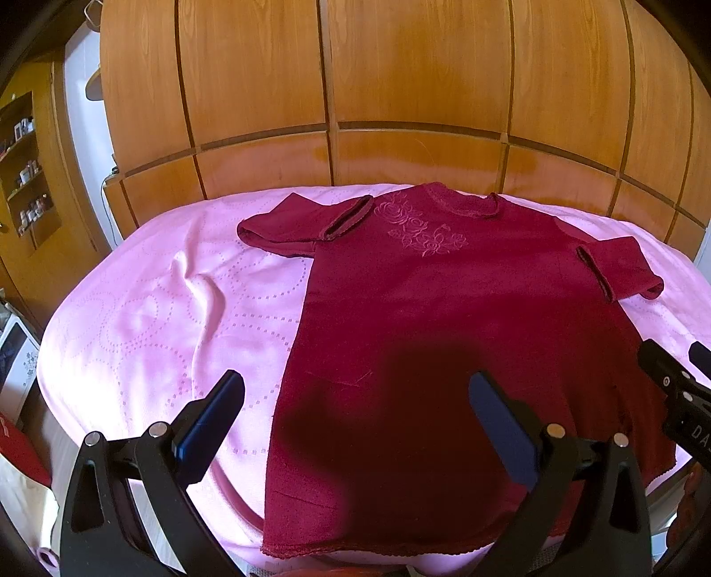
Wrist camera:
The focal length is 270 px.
Prompt: Depth check: is the point at (245, 493) in front of the point at (418, 128) from the camera's point of view?
a) No
b) Yes
Response: b) Yes

Prompt: depth from camera for the point at (348, 432)
a) 10 cm
b) 17 cm
Response: b) 17 cm

Prompt: Estimate the distance from the camera to the point at (309, 491).
a) 120 cm
b) 29 cm
c) 14 cm
d) 59 cm
Response: c) 14 cm

